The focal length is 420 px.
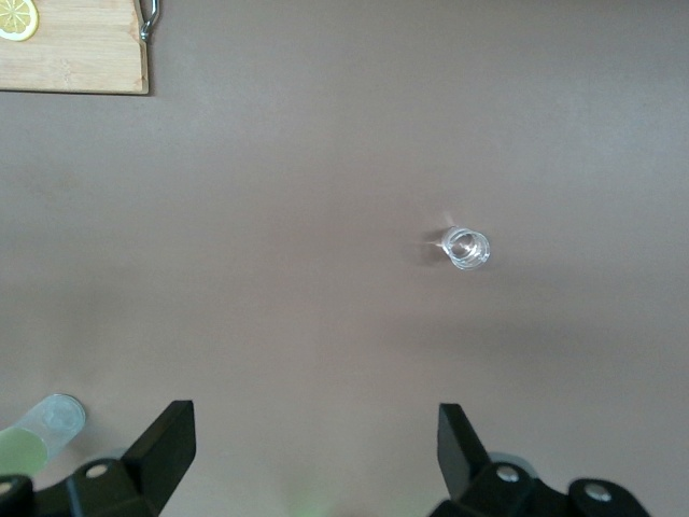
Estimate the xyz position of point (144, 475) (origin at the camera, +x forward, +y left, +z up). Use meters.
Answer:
(0.113, 0.055, -0.059)

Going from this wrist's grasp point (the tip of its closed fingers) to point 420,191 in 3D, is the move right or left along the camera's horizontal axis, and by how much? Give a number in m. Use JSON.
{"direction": "right", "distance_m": 0.108}

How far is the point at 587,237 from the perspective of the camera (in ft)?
1.847

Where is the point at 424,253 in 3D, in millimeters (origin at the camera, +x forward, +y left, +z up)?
(571, -106, 9)

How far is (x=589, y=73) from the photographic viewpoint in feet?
1.696

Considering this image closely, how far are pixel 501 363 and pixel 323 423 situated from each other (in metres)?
0.280

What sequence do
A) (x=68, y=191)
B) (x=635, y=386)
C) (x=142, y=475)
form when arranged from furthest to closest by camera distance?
(x=635, y=386) > (x=68, y=191) > (x=142, y=475)

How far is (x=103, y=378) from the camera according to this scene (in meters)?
0.619

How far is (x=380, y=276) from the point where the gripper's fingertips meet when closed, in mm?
420

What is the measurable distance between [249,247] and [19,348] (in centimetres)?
38.2

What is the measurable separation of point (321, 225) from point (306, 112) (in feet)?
0.481

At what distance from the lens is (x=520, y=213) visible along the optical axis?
0.557 meters

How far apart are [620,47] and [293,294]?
52.3 cm

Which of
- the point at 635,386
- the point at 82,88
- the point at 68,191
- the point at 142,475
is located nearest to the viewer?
the point at 142,475

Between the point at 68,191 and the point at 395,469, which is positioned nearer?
the point at 68,191

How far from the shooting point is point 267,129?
0.537 m

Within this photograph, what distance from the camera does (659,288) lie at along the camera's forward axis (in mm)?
578

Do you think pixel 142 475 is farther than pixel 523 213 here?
No

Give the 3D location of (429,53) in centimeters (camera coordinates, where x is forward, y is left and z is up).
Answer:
(51.4, -10.2, 25.7)

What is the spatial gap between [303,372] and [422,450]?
0.738 feet

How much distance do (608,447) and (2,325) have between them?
0.926 meters

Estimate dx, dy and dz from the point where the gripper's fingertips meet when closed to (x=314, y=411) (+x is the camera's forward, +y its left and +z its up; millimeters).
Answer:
(464, 38, -169)

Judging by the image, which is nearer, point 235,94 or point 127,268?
point 235,94

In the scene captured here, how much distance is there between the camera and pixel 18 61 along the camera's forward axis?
50.5 cm

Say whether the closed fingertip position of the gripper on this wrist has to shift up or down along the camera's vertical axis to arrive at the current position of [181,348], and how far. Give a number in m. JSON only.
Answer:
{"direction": "down", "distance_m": 0.069}

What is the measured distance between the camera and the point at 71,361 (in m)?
0.614

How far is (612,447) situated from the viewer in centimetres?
63.5
